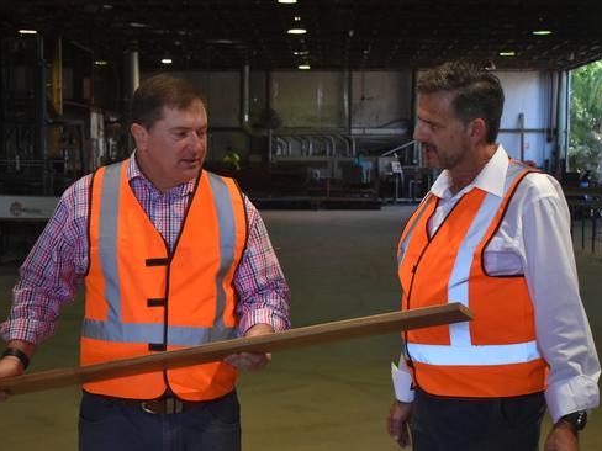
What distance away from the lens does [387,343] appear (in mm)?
8324

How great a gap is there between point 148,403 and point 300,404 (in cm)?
381

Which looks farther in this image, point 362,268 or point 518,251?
point 362,268

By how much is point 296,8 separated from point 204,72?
13.4 m

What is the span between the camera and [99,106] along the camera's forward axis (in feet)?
112

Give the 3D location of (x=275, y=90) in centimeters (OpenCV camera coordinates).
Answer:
(-108, -577, 3650)

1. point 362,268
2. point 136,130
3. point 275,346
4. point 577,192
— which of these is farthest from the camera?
point 577,192

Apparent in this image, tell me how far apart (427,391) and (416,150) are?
3298 cm

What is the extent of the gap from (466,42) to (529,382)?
29.4 m

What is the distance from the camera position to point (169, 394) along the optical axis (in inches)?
97.1

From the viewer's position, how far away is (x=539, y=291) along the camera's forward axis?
2.35 meters

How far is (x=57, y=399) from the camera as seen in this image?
247 inches

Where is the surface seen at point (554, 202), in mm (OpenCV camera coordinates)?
(707, -64, 2388)

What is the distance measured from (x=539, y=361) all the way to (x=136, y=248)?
3.99 ft

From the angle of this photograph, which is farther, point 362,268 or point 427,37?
point 427,37

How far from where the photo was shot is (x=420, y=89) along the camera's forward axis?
8.60 ft

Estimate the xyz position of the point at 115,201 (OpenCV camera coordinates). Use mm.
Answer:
(-566, -73, 2605)

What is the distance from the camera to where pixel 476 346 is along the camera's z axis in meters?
2.43

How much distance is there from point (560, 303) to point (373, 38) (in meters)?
27.8

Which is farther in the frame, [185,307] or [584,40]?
[584,40]

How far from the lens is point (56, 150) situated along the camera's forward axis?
22738 mm

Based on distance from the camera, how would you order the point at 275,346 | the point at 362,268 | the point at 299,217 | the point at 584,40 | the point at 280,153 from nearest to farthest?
the point at 275,346 < the point at 362,268 < the point at 299,217 < the point at 584,40 < the point at 280,153

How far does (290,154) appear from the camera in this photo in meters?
36.0
